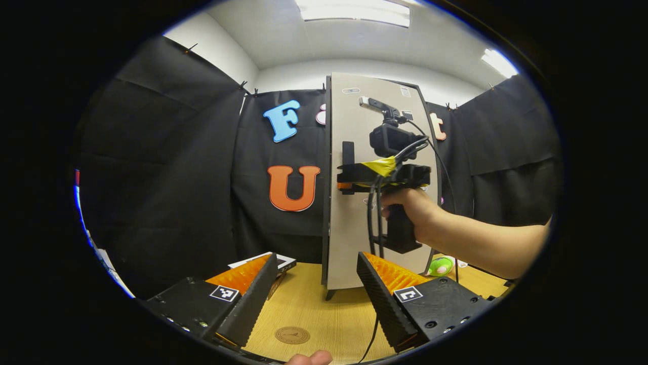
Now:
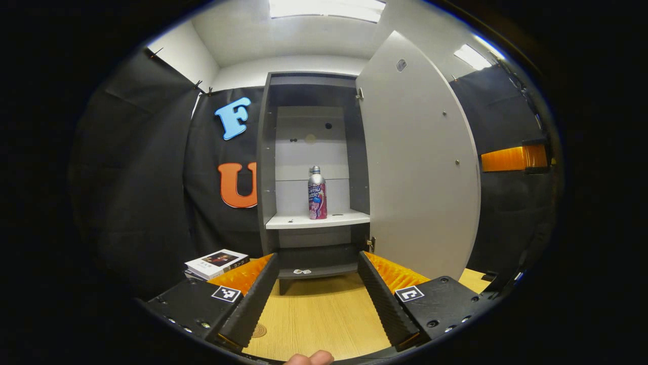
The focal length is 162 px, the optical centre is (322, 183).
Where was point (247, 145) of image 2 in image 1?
[298, 149]
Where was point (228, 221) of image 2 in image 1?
[275, 223]
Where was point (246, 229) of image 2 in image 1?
[295, 233]
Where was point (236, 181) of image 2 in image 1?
[286, 184]
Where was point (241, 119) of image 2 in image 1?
[291, 122]
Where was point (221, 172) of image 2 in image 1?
[271, 174]
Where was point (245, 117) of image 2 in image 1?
[295, 120]
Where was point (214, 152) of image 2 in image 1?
[264, 154]
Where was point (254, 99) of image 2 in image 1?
[303, 102]
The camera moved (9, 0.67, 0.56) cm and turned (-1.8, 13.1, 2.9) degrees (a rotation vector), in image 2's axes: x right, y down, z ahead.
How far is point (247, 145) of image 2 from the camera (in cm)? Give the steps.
Match in image 1: (298, 149)
Lens distortion: too large to triangulate
Depth by eye ≈ 86.0 cm
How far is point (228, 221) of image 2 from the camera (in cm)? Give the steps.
Match in image 1: (275, 223)
Lens distortion: too large to triangulate
Depth by eye ≈ 76.7 cm
